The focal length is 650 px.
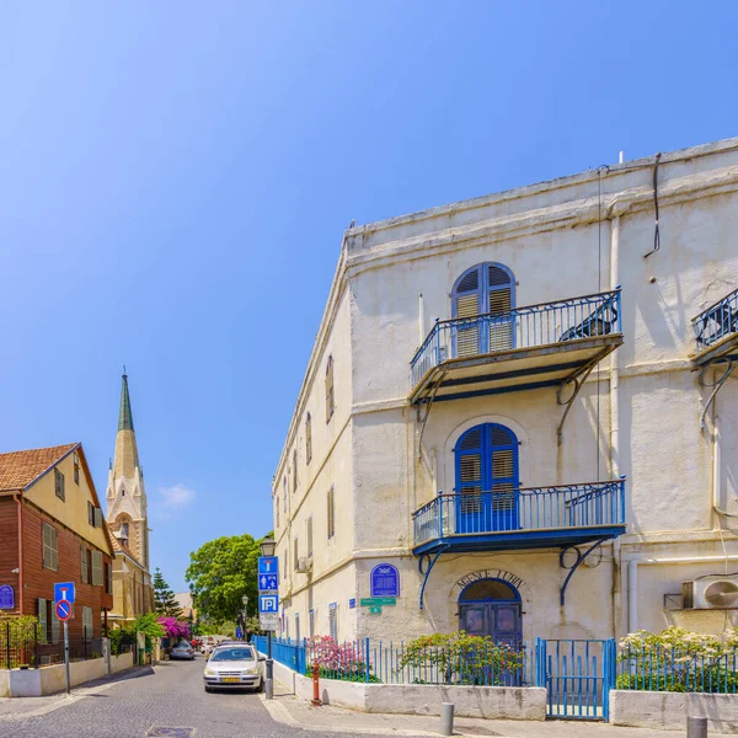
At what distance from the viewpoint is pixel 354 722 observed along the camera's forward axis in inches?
435

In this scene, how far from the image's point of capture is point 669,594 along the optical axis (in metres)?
12.1

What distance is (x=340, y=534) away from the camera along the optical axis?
51.8 ft

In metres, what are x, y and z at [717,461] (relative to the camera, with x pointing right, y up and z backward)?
(6.61, -1.76, -12.34)

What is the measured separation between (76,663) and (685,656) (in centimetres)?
1807

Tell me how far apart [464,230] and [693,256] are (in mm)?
4614

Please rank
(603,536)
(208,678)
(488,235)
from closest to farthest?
1. (603,536)
2. (488,235)
3. (208,678)

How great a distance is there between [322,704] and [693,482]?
850 cm

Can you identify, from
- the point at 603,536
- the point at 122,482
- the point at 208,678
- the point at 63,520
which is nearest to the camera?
the point at 603,536

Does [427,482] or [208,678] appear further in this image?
[208,678]

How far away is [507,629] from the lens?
12.7m

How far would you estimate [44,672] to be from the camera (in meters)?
16.7

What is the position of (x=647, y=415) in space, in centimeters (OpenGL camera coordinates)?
(548, -91, -1281)

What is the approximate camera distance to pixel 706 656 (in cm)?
1060

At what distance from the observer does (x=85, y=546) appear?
1059 inches

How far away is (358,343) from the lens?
14.7 m

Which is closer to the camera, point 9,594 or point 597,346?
point 597,346

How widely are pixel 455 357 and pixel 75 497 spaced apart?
18.9 metres

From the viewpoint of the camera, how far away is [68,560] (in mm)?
23922

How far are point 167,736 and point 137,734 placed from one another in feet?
1.62

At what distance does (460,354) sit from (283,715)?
778cm

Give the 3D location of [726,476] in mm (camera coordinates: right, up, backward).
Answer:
(6762, -2037, -12320)

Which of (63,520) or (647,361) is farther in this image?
(63,520)
